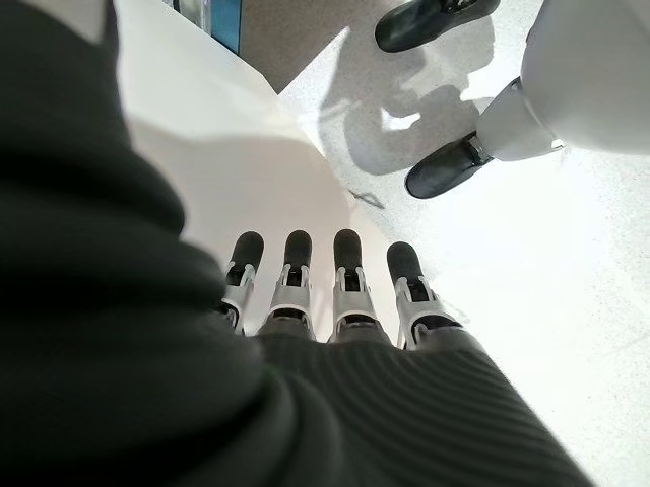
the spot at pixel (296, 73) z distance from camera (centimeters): 53.9
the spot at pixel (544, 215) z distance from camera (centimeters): 45.2
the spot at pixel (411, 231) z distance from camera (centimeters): 51.0
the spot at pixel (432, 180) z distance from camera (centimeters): 47.1
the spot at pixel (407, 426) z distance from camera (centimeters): 5.3
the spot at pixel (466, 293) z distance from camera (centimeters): 48.6
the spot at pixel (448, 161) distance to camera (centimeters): 45.5
